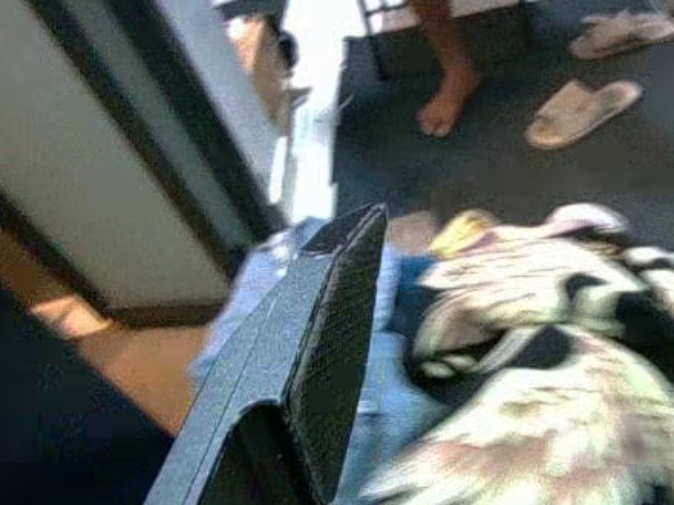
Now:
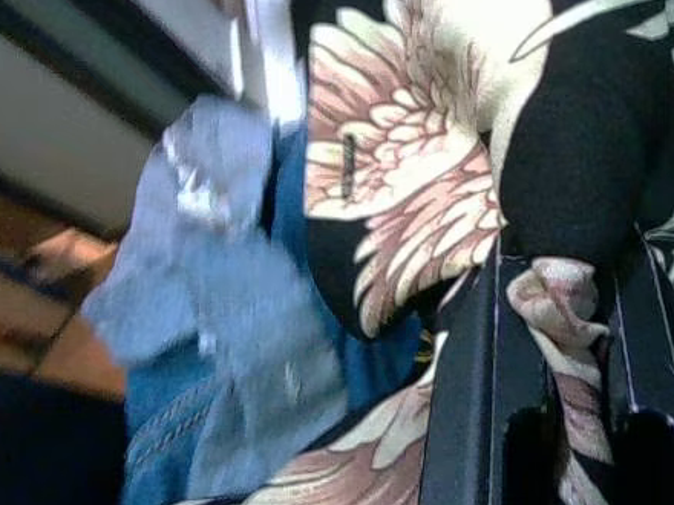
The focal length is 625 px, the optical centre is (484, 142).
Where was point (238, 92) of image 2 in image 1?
[272, 203]
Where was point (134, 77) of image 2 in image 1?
[191, 171]
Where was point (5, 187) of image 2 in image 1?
[40, 245]
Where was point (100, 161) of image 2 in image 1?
[137, 240]
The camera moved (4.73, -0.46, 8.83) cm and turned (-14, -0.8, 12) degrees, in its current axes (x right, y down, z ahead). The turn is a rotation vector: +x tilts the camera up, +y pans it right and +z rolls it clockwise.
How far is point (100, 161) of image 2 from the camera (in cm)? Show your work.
Same point in image 1: (137, 240)
Lens distortion: small
With the camera's turn undone = (137, 240) rotated by (14, 0.8, -12) degrees = (167, 154)
Disparity in x = 167 - 100 = 67 px
Pixels from centre = 167 - 484 = -317 px
Depth = (focal length × move right - pixels from centre × move ahead) / disparity = (625 × 4.73 - (-317) × 8.83) / 67 = (2956.25 - (-2799.11)) / 67 = 5755.36 / 67 = 85.9 cm
